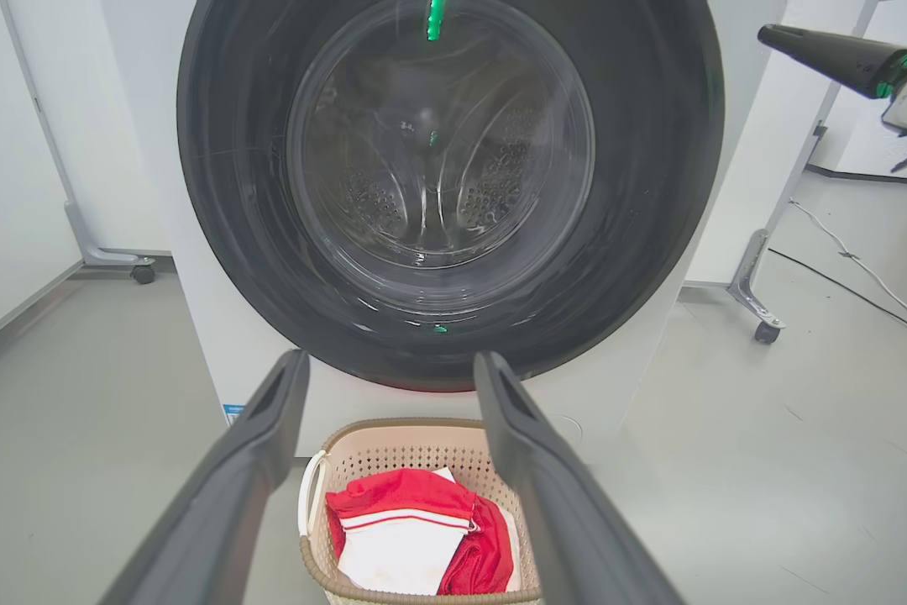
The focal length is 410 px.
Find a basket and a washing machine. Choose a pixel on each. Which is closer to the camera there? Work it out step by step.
Basket: pixel (375, 446), depth: about 55.9 cm
Washing machine: pixel (431, 162), depth: about 43.3 cm
Compare the depths: 43.3 < 55.9
Answer: washing machine
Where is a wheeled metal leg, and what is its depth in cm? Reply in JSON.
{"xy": [771, 326], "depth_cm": 96.0}
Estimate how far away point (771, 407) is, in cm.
79.7
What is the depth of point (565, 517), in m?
0.062
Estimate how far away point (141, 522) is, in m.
0.561
